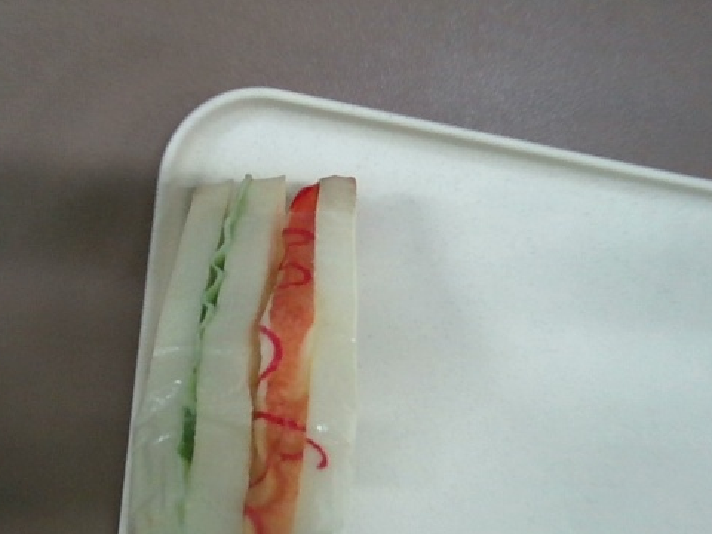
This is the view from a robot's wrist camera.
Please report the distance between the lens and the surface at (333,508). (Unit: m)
Roughly 0.111 meters.
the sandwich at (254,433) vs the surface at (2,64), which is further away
It's the surface at (2,64).
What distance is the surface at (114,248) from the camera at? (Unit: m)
I'd say 0.207 meters.
